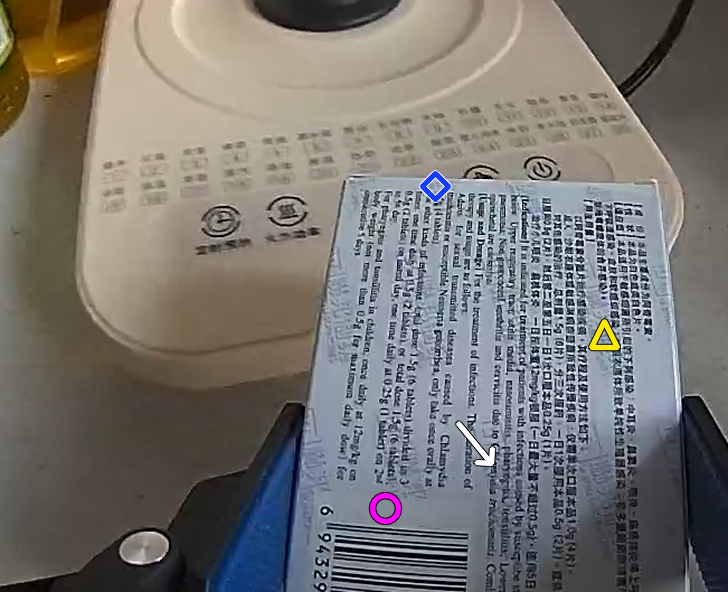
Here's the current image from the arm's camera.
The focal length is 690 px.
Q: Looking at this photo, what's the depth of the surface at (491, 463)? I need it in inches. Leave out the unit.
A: 4.1
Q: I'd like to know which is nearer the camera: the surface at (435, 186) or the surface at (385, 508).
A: surface at (385, 508)
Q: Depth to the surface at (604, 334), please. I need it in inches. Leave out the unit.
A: 4.4
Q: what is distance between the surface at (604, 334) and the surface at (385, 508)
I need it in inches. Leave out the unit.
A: 1.8
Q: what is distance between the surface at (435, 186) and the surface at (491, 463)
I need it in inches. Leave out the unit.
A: 2.1
